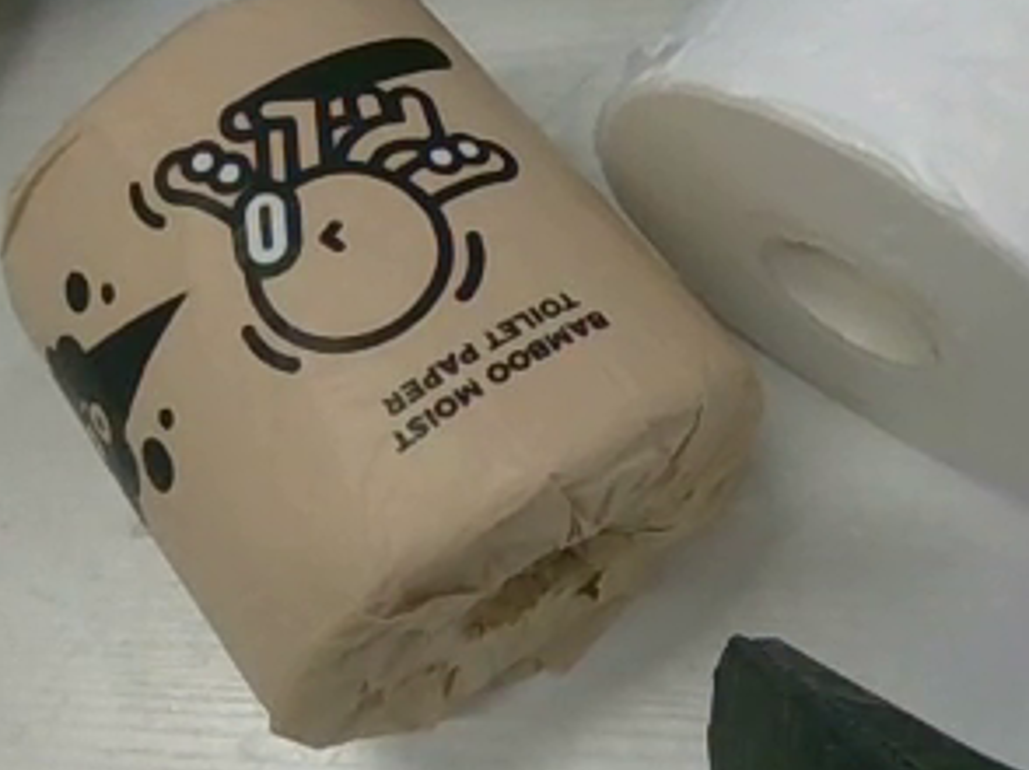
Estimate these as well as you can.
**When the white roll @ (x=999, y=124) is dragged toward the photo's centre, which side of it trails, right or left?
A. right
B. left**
A

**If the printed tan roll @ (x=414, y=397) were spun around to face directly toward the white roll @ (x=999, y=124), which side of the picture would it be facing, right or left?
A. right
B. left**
A

